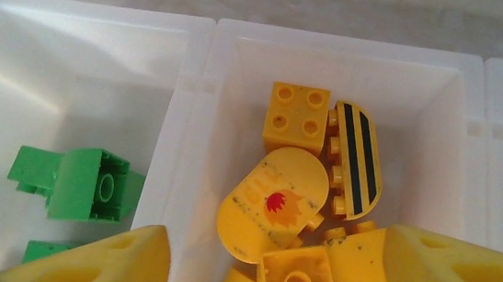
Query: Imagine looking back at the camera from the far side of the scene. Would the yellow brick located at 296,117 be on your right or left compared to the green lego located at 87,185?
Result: Left
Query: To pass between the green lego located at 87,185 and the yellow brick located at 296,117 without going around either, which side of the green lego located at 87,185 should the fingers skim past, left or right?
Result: Right
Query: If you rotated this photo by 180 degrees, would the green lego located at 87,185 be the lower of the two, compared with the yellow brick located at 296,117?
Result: No
